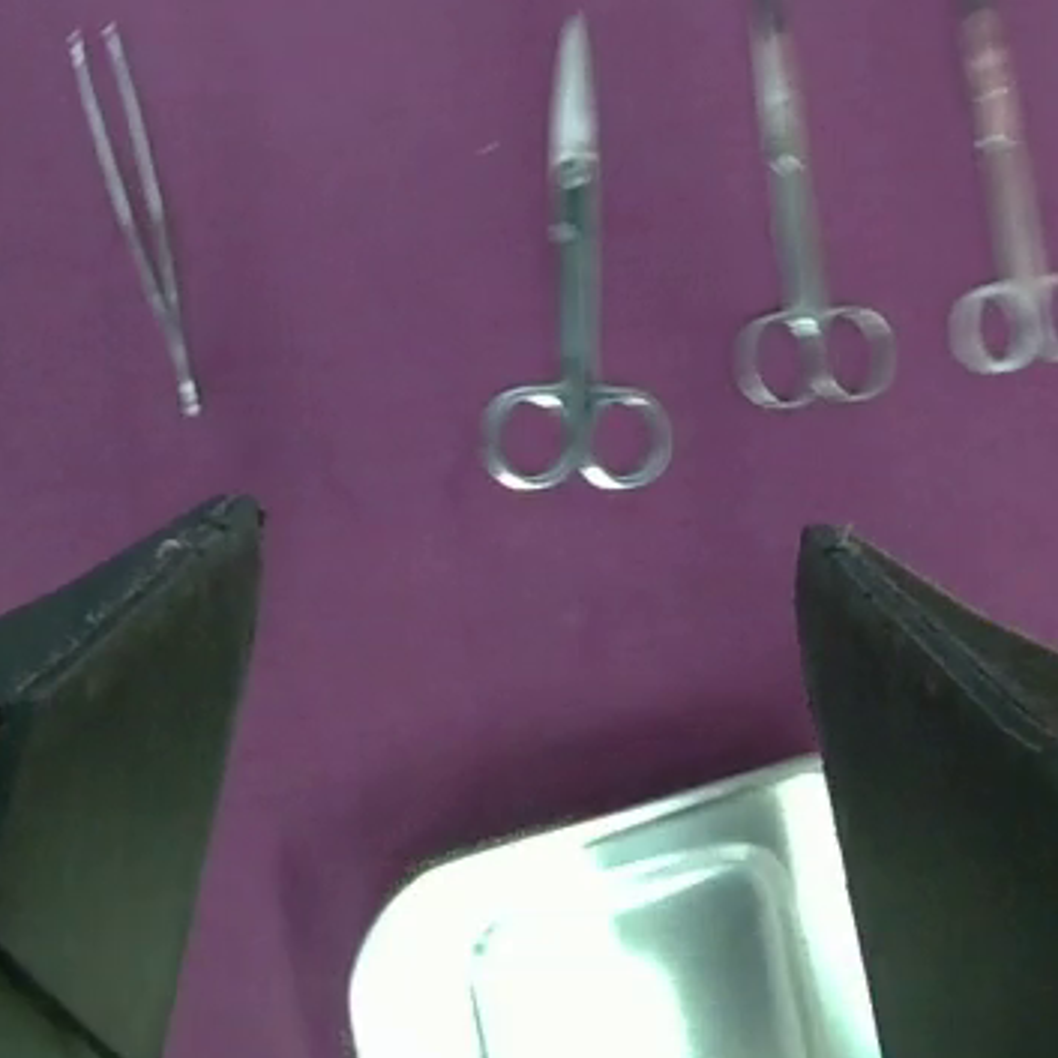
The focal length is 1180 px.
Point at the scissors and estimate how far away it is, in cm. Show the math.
Location: (576, 397)
Endpoints: (576, 16), (576, 472)
Size in pixels = 472 - 16 = 456 px
Physical size ≈ 13.2 cm
Distance from the camera = focal length · physical size / size in pixels = 1180 · 13.2 / 456 = 34.2 cm
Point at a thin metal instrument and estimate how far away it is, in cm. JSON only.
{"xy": [148, 247], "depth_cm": 30.2}
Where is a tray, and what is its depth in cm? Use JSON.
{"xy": [654, 951], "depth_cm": 32.6}
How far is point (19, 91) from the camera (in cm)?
29.6
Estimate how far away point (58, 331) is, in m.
0.294
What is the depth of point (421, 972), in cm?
30.5
